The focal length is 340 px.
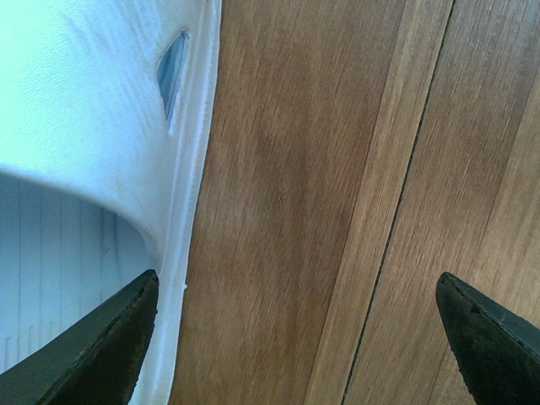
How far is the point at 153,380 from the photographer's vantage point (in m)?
0.141

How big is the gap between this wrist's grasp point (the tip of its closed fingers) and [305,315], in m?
0.046

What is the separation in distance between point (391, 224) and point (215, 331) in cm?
8.6

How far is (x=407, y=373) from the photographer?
0.466 ft

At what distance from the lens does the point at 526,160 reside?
127 millimetres

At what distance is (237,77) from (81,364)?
10.4 cm

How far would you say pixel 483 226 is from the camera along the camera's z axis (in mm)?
132

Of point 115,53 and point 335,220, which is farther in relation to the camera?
point 335,220

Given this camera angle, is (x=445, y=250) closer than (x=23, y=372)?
No

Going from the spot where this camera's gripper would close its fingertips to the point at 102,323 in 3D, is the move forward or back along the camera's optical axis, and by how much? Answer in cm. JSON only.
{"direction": "back", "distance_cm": 2.8}

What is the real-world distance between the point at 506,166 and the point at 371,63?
0.065m

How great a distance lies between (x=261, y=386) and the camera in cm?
14.6

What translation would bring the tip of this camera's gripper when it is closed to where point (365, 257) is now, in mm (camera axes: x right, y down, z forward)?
(31, -2, 35)

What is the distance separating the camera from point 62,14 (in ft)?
0.228

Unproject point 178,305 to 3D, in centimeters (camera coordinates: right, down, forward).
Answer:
(-3.8, 4.1, 13.9)

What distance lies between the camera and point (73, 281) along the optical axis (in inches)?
5.21

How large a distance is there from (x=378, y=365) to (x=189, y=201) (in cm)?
10.5

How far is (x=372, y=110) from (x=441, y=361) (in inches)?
4.25

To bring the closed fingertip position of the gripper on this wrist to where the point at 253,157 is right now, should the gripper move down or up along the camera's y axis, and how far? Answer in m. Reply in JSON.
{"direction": "up", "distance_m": 0.042}

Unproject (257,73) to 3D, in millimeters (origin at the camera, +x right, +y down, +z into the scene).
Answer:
(-5, -50, 127)

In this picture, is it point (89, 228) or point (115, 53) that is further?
point (89, 228)

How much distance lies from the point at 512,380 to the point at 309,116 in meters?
0.099

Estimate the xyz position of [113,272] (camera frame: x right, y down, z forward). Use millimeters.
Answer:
(-61, 26, 131)

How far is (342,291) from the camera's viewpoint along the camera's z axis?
0.452 ft

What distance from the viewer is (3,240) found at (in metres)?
0.128
